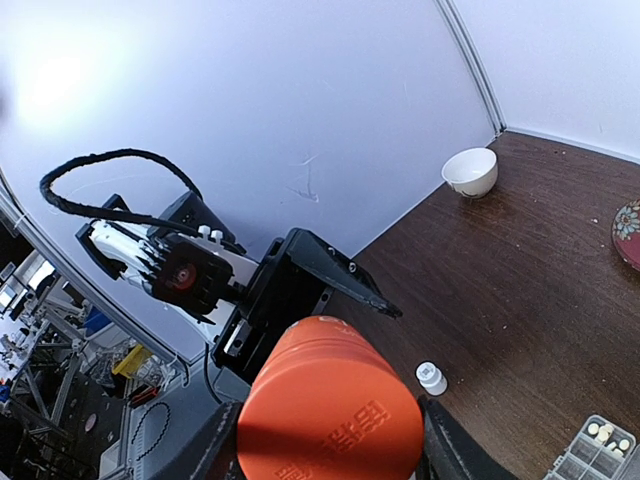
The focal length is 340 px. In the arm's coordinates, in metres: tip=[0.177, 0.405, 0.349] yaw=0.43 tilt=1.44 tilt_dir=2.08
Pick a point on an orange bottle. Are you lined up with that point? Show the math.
Orange bottle: pixel (330, 414)
Spot straight below the gripper: (330, 419)
Error right in the image ≈ 0.008 m
Error up in the image ≈ -0.007 m
Image right, in the arm's axes = (cos(yaw), sin(yaw)) = (cos(0.43), sin(0.43)) = (0.909, 0.417)
Image up, in the arm's axes = (-sin(yaw), cos(yaw)) = (-0.417, 0.909)
Move = error right × image right + error up × image up = 0.008 × (0.909, 0.417) + (-0.007) × (-0.417, 0.909) = (0.010, -0.003) m
Goal = tip + move = (0.177, 0.405) + (0.010, -0.003) = (0.187, 0.402) m
Length of the move = √(0.010² + (-0.003)²) = 0.010 m
Lined up (within 0.02 m)? 0.010 < 0.02, so yes
